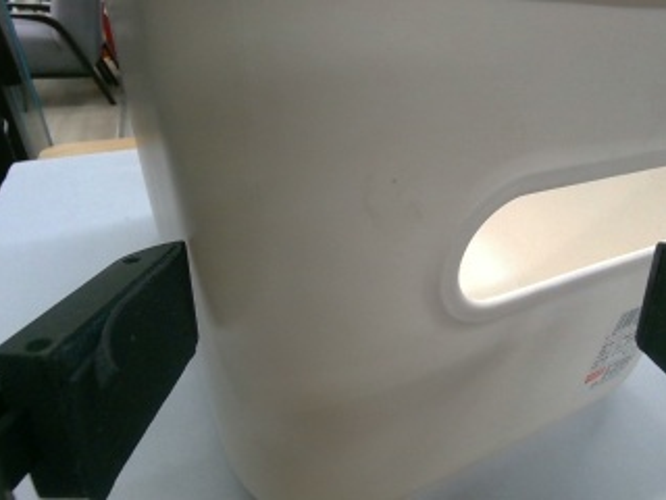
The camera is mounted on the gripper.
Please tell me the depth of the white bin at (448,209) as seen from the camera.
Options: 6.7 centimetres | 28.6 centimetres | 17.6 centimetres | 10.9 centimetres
6.7 centimetres
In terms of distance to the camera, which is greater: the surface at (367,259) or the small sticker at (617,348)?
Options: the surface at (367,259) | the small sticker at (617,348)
the small sticker at (617,348)
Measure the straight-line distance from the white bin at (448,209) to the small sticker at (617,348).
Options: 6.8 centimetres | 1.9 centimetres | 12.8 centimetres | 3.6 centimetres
12.8 centimetres
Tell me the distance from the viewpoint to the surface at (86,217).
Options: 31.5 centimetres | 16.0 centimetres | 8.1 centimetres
31.5 centimetres
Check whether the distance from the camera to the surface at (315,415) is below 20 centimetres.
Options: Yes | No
Yes
